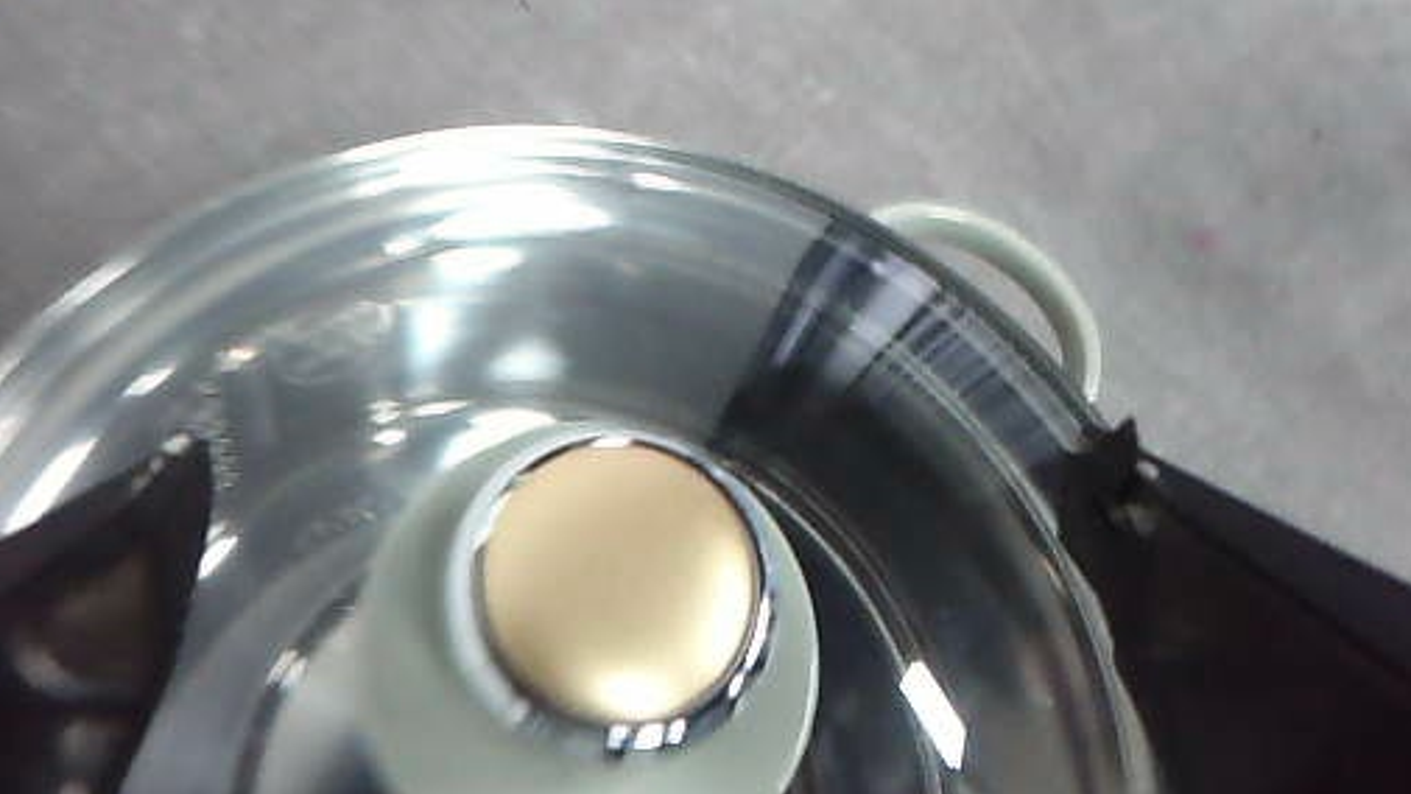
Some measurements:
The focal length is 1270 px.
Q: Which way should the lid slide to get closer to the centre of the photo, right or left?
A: right
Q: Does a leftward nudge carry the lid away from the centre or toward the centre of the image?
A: away from the centre
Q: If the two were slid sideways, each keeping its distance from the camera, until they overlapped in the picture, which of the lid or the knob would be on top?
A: the knob
